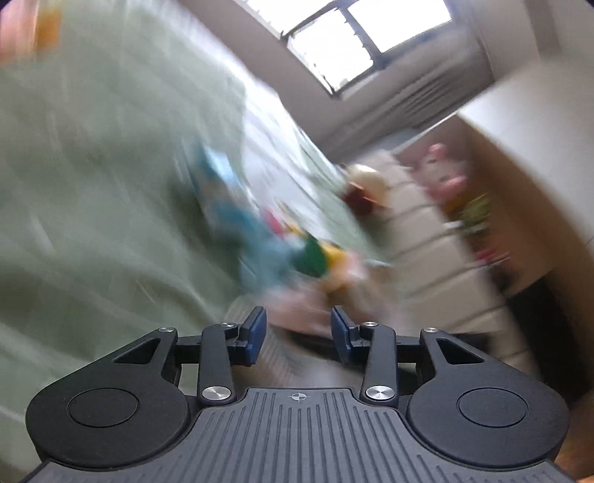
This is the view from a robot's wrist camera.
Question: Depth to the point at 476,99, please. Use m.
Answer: 1.299m

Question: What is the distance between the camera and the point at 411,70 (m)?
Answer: 1.883m

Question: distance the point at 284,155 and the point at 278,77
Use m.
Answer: 1.501m

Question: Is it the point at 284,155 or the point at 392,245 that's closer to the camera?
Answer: The point at 284,155

